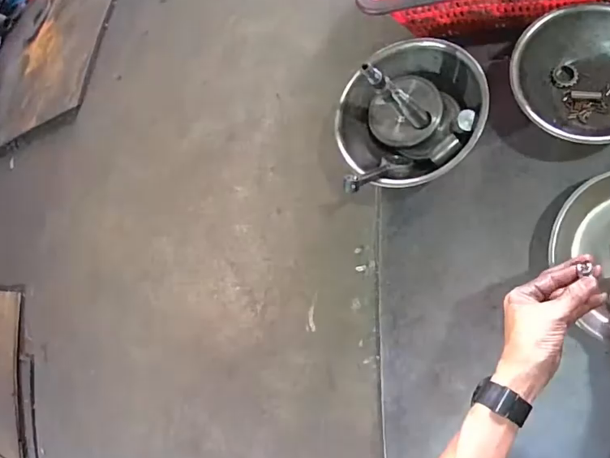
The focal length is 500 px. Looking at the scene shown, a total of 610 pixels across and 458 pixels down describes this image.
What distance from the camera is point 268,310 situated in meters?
0.707

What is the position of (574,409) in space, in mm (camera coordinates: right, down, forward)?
(295, 204, 473)

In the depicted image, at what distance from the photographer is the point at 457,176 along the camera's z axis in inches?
23.47

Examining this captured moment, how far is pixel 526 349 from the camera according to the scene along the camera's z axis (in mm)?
381

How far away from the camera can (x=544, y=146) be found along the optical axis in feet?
1.801

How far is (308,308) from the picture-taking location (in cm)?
67.5

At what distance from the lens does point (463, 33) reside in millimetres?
635

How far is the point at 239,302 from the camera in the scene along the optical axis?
73.8 centimetres

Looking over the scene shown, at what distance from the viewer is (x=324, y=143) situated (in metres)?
0.708

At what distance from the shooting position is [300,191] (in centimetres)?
71.1

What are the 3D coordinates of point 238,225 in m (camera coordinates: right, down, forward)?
(-0.102, -0.008, 0.758)
